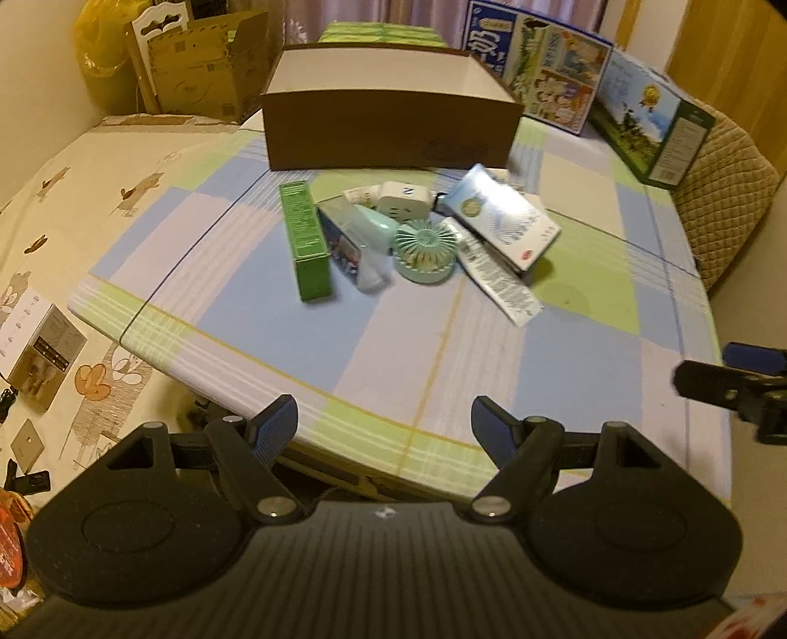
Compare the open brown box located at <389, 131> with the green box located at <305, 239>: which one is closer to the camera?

the green box

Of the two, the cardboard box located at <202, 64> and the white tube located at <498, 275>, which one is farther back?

The cardboard box is more distant.

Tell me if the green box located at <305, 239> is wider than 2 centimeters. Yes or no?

Yes

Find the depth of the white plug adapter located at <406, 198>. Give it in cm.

About 37.9 centimeters.

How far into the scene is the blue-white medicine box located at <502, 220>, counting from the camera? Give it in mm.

I'd estimate 362 millimeters.

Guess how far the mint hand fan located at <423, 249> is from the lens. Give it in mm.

354 millimeters from the camera.

